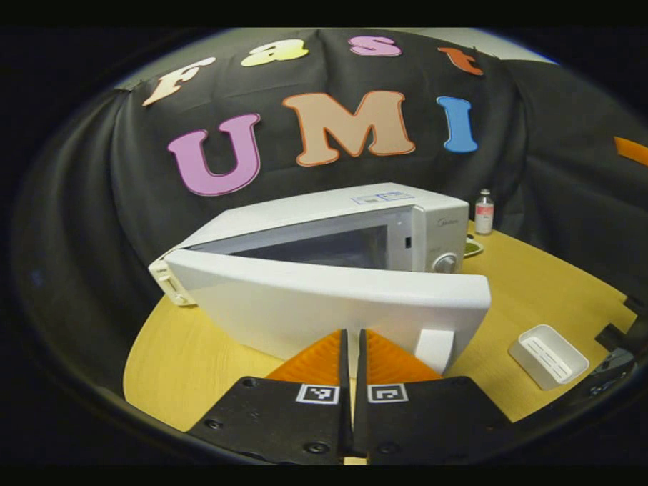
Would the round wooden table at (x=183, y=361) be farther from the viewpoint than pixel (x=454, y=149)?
Nope.
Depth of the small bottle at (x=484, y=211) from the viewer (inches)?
20.5 in.
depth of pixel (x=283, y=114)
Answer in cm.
Approximately 51.4 cm.
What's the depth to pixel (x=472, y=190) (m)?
Roughly 0.592 m.
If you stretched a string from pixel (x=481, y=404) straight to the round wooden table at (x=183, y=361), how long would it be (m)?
Best guess: 0.494 m.
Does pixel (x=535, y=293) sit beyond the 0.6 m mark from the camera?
Nope.
